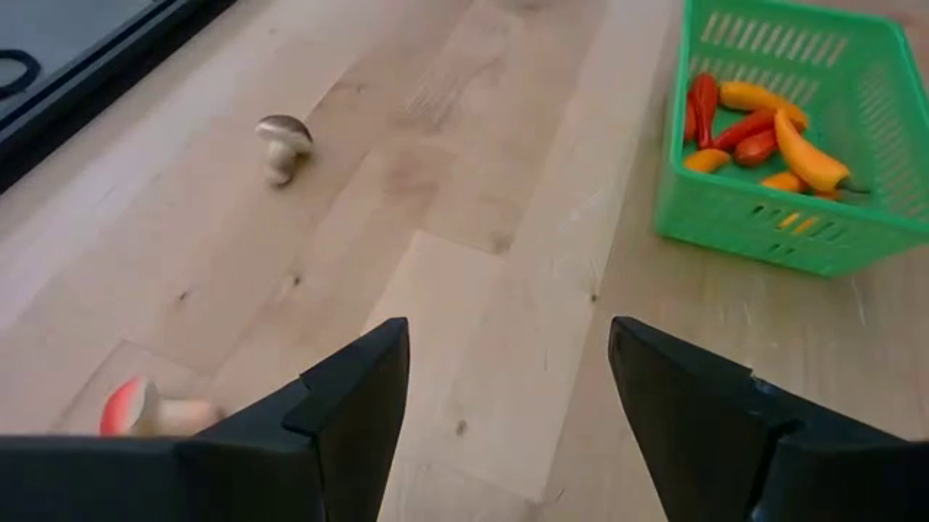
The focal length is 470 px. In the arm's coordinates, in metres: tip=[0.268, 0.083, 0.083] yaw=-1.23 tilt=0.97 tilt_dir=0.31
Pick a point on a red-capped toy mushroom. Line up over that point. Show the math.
Red-capped toy mushroom: at (140, 413)
Going straight down, the gripper lands at: (485, 447)
Offset right in the picture: about -0.123 m
Offset up in the picture: about 0.004 m
Picture right, in the arm's axes = (cos(yaw), sin(yaw)) = (cos(-1.23), sin(-1.23)) = (0.334, -0.942)
Picture up, in the arm's axes = (-sin(yaw), cos(yaw)) = (0.942, 0.334)
Move = offset right * picture right + offset up * picture up = -0.123 * (0.334, -0.942) + 0.004 * (0.942, 0.334) = (-0.037, 0.117) m
Goal = tip + move = (0.268, 0.083) + (-0.037, 0.117) = (0.231, 0.200) m
Length of the move = sqrt((-0.037)^2 + 0.117^2) = 0.123 m
Lined up to begin with (within 0.02 m)? 0.123 >= 0.02, so no
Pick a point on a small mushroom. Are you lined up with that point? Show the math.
Small mushroom: at (282, 129)
Going straight down, the gripper lands at: (485, 447)
Offset right in the picture: about -0.102 m
Offset up in the picture: about 0.144 m
Picture right, in the arm's axes = (cos(yaw), sin(yaw)) = (cos(-1.23), sin(-1.23)) = (0.334, -0.942)
Picture up, in the arm's axes = (-sin(yaw), cos(yaw)) = (0.942, 0.334)
Move = offset right * picture right + offset up * picture up = -0.102 * (0.334, -0.942) + 0.144 * (0.942, 0.334) = (0.102, 0.144) m
Goal = tip + move = (0.268, 0.083) + (0.102, 0.144) = (0.370, 0.227) m
Length of the move = sqrt(0.102^2 + 0.144^2) = 0.176 m
Lined up (within 0.02 m)? 0.176 >= 0.02, so no
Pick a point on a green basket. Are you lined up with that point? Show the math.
Green basket: at (831, 57)
Going straight down, the gripper lands at: (485, 447)
Offset right in the picture: about 0.198 m
Offset up in the picture: about 0.202 m
Picture right, in the arm's axes = (cos(yaw), sin(yaw)) = (cos(-1.23), sin(-1.23)) = (0.334, -0.942)
Picture up, in the arm's axes = (-sin(yaw), cos(yaw)) = (0.942, 0.334)
Move = offset right * picture right + offset up * picture up = 0.198 * (0.334, -0.942) + 0.202 * (0.942, 0.334) = (0.256, -0.119) m
Goal = tip + move = (0.268, 0.083) + (0.256, -0.119) = (0.524, -0.036) m
Length of the move = sqrt(0.256^2 + (-0.119)^2) = 0.282 m
Lined up (within 0.02 m)? 0.282 >= 0.02, so no
